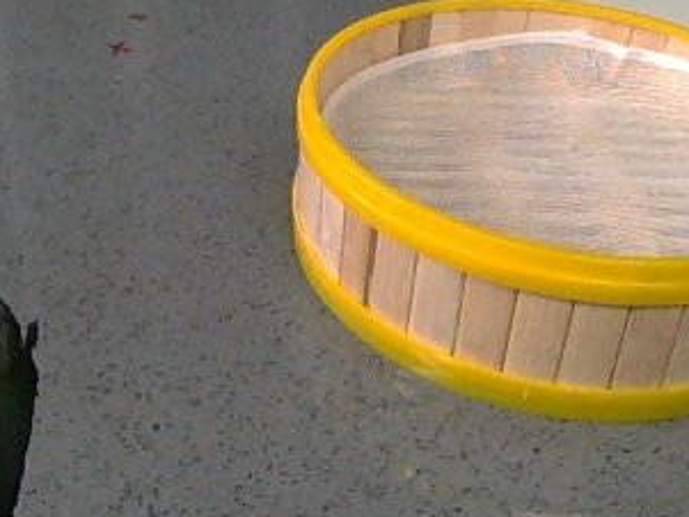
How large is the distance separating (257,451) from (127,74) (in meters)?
0.284

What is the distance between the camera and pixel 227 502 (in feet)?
0.928

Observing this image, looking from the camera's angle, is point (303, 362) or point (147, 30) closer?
point (303, 362)

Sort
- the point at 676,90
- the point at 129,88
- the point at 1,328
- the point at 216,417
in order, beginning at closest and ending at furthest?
the point at 1,328 → the point at 216,417 → the point at 676,90 → the point at 129,88

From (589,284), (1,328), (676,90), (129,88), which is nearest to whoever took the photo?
(1,328)

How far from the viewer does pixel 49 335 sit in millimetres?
337

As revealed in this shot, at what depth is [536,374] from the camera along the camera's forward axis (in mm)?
309

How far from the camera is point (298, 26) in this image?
578 millimetres

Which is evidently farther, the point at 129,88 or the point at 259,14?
the point at 259,14

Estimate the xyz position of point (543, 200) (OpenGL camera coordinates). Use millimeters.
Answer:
(82, 24, -377)

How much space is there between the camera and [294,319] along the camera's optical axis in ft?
1.152

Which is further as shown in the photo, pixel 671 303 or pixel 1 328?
pixel 671 303

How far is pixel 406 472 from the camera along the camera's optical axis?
0.973 feet

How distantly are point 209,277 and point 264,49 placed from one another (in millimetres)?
224

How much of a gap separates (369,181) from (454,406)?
82 millimetres

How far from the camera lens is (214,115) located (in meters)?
0.476

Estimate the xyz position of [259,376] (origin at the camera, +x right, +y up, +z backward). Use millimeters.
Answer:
(-30, -41, -326)

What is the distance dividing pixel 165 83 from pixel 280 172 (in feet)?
0.370

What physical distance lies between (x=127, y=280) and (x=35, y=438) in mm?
84

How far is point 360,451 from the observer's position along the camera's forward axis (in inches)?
11.86

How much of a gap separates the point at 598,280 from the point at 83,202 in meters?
0.231

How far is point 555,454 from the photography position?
0.306 m

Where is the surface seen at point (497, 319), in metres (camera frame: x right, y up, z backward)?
(0.050, -0.019, -0.302)
